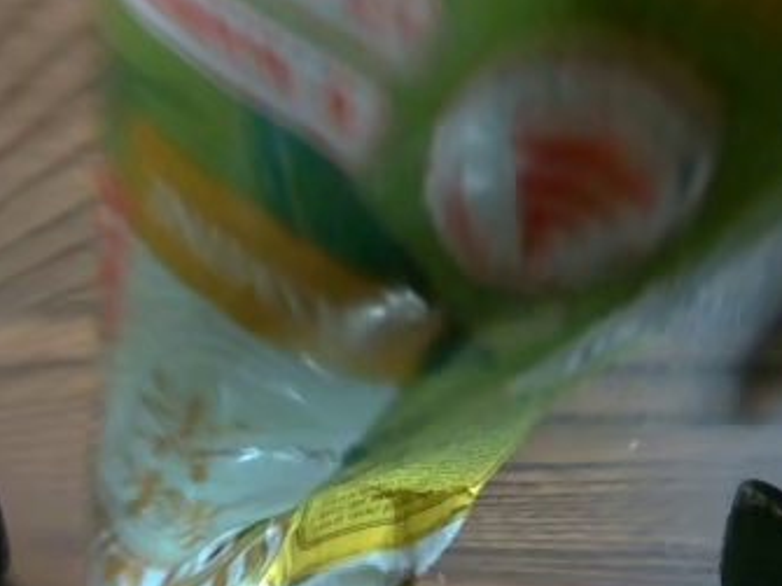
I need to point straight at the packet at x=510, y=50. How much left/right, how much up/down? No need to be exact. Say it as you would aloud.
right: two centimetres and up: six centimetres
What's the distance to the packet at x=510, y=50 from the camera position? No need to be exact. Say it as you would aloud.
eight centimetres
